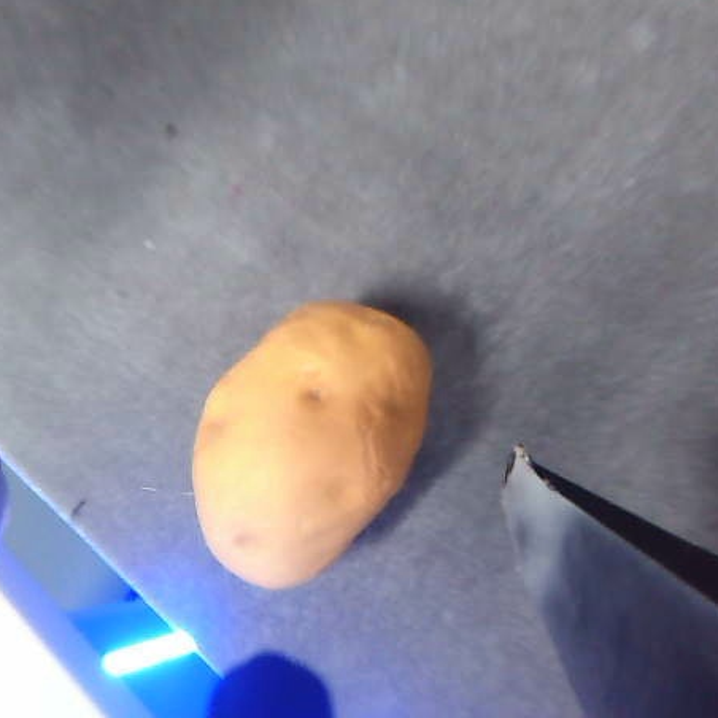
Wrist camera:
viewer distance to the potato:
0.196 metres
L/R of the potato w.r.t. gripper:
right
